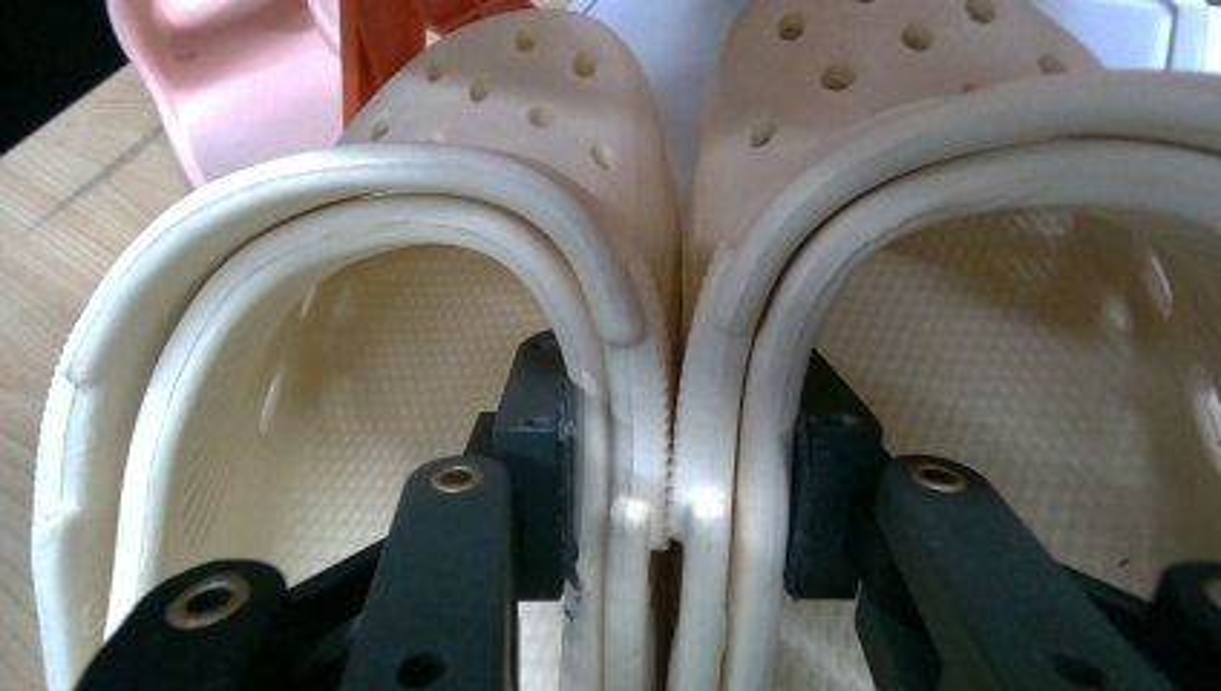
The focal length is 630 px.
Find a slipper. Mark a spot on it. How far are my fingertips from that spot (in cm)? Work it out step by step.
Where the fingertips would meet: at (658, 393), depth ≈ 11.2 cm
Slipper: at (496, 179), depth ≈ 7.9 cm
Ahead = object depth − fingertip depth = 7.9 − 11.2 = -3.3 cm
Right of the fingertips ≈ -2.3 cm
Down from the fingertips ≈ -2.9 cm
Straight-line distance = √(ahead² + right² + down²) = √((-3.3)² + (-2.3)² + (-2.9)²) = 5.0 cm
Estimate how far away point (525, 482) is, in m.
0.079
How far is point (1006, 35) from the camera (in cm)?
9.8
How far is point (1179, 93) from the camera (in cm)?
6.4
